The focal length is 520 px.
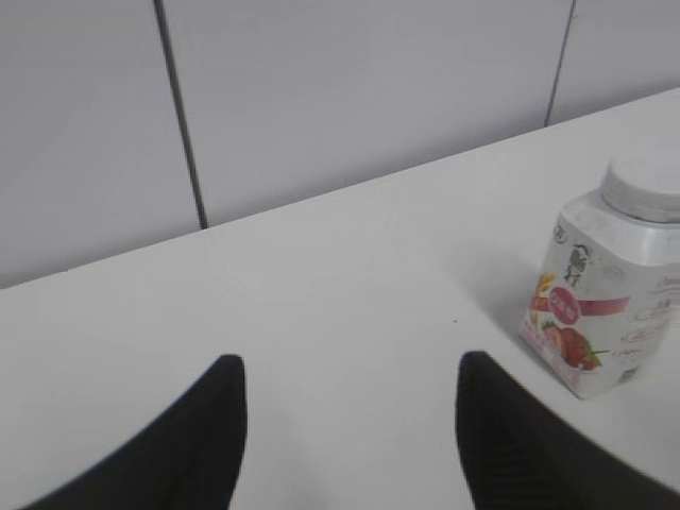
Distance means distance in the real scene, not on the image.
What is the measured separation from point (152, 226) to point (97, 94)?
0.121 m

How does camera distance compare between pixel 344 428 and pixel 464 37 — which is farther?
pixel 464 37

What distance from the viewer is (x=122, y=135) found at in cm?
40.2

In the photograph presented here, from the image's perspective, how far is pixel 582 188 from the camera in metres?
0.506

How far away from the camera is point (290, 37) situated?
43.1 cm

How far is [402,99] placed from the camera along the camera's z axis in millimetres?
516

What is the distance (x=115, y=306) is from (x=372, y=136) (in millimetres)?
286

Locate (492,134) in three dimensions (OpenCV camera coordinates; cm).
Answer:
(17.2, -12.2, 60.3)

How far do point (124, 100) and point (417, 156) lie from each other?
298mm

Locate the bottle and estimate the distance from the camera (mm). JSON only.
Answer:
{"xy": [611, 312], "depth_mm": 284}

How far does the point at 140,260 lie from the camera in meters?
0.407

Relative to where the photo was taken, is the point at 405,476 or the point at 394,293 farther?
the point at 394,293

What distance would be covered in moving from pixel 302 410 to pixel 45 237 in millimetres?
257

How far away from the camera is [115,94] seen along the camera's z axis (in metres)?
0.384

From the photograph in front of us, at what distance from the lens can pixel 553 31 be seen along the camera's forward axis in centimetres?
56.6

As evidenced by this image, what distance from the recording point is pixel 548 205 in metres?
0.482

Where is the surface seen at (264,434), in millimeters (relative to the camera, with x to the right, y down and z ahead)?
(-44, 109, 295)

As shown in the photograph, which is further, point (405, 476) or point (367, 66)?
point (367, 66)
